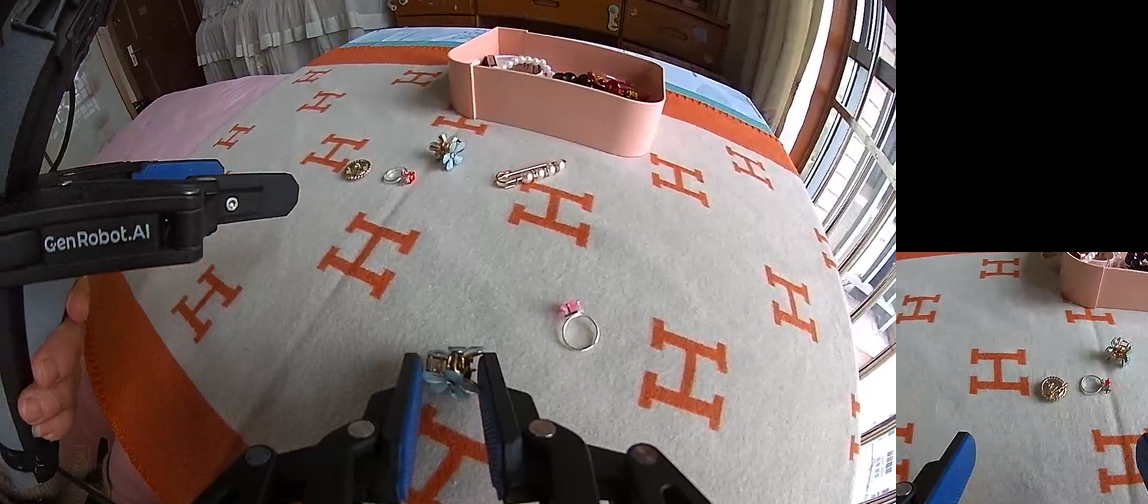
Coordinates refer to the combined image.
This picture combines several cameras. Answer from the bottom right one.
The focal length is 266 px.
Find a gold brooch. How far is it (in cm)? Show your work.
Position in the image: (1054, 389)
Endpoints: (1040, 388), (1067, 388)
Size in pixels = 1067 - 1040 = 27 px
Physical size ~ 2.0 cm
Depth = focal length * physical size / size in pixels = 266 * 2.0 / 27 = 19.7 cm
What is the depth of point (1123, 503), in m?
0.15
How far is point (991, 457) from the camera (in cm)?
16.5
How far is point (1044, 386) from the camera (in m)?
0.19
